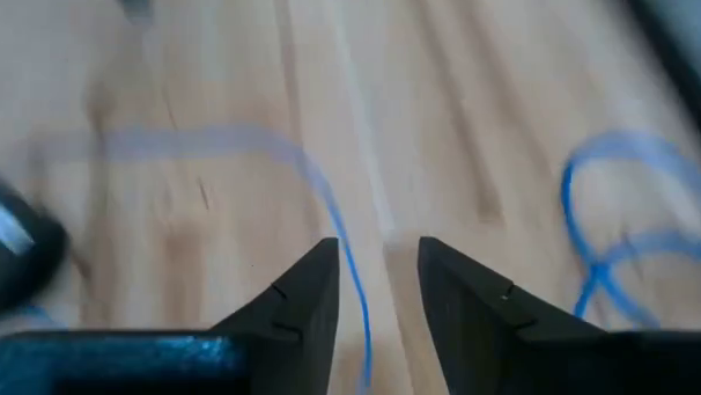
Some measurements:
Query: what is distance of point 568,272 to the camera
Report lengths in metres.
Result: Close to 0.231 m.
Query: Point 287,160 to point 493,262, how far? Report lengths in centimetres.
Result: Just about 13.9 cm.
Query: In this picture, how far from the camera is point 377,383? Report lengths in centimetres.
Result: Roughly 19.6 cm.
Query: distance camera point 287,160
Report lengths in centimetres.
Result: 22.6 cm or so.
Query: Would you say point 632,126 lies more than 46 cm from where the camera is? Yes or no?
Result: No.
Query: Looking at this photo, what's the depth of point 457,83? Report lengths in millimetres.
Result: Maybe 261 mm.
